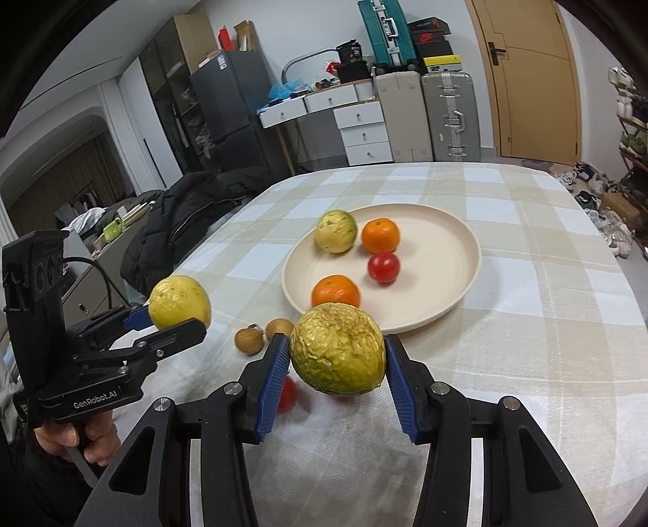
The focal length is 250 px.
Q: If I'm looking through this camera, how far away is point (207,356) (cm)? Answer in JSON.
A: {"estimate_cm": 23.5}
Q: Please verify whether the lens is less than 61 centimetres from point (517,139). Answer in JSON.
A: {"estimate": false}
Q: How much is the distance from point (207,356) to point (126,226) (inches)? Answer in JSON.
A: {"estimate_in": 52.7}
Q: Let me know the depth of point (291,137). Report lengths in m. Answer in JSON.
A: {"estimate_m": 2.062}
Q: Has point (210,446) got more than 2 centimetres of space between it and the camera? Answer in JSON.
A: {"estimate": true}
